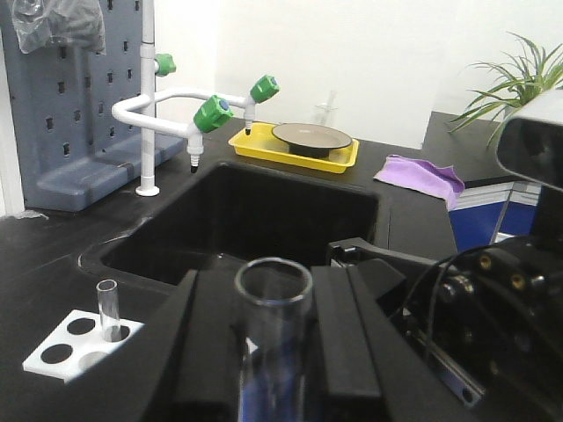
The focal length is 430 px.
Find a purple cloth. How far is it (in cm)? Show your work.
Position in the image: (421, 172)
Opposite edges: (385, 161), (461, 193)
Apparent size = sqrt((461 - 385)**2 + (193 - 161)**2) = 82 px
True size ~ 20.6 cm
Distance = focal length * true size / apparent size = 430 * 20.6 / 82 = 108.0 cm
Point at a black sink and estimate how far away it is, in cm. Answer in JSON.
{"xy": [265, 212], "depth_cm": 107.2}
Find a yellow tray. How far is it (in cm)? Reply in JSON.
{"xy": [278, 155], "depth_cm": 111.3}
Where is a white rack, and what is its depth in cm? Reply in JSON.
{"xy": [66, 347], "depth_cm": 37.2}
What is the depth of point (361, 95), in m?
1.340
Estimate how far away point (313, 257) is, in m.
1.074
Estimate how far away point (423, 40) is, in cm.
123.8
